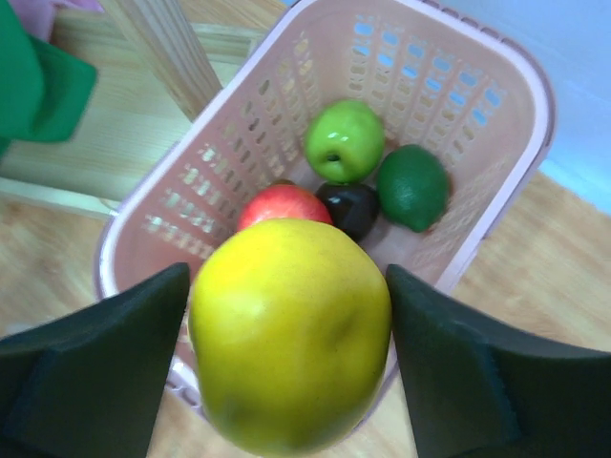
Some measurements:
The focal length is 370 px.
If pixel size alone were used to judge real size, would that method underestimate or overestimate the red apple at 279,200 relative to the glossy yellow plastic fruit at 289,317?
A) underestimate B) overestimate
A
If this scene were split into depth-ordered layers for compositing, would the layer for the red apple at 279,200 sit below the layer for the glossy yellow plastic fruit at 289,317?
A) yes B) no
A
